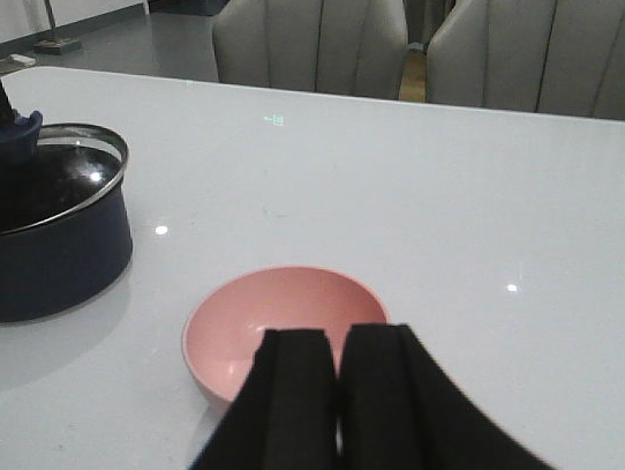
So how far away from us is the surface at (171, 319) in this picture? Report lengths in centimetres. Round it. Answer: 47 centimetres
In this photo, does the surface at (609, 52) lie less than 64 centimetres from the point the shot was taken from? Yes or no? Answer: No
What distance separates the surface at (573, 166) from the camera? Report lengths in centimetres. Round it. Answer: 68 centimetres
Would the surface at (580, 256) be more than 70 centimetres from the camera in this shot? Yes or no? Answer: No
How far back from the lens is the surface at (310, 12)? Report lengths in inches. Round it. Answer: 53 inches
